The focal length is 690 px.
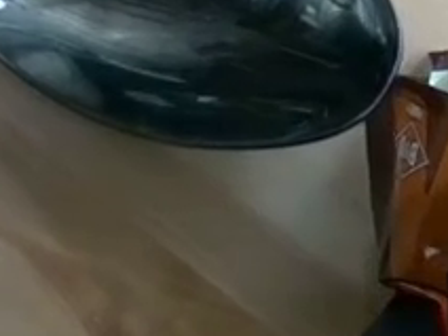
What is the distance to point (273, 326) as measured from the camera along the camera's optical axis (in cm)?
11.0

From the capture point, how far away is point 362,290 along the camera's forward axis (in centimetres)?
11.2

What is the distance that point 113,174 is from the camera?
11.0cm

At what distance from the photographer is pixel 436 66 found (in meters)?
0.100

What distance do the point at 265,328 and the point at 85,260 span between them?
29 millimetres

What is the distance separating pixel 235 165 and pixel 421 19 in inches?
1.60

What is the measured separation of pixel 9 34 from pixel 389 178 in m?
0.057

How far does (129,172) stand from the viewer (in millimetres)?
111

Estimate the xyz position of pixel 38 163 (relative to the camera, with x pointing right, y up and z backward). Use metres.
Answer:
(-0.026, 0.000, -0.110)

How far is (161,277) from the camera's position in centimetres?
11.0

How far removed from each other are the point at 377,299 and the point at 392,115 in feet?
0.106

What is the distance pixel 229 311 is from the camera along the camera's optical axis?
11.0 cm

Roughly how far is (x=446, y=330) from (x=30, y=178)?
6.4 centimetres

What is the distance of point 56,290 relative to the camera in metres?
0.108

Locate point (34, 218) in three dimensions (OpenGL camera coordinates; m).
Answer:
(-0.026, -0.008, -0.109)

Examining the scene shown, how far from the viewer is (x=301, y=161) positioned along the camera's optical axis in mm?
113

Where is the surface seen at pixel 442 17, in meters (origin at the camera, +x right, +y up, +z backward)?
(0.038, 0.026, -0.116)
